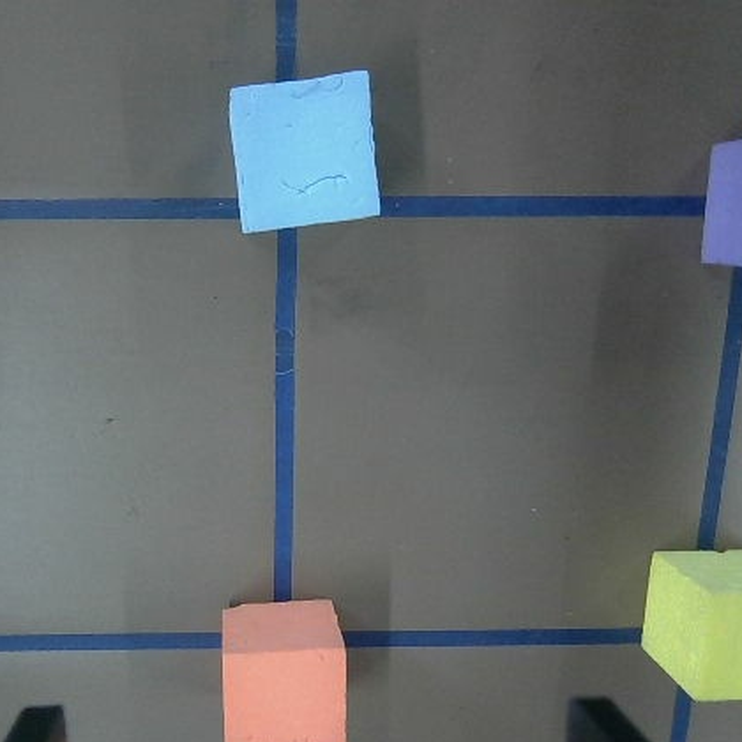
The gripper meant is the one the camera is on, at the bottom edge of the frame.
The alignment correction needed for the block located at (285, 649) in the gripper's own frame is 0.4 cm right and 7.8 cm down.
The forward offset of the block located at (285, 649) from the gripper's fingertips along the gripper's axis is 23.3 cm.
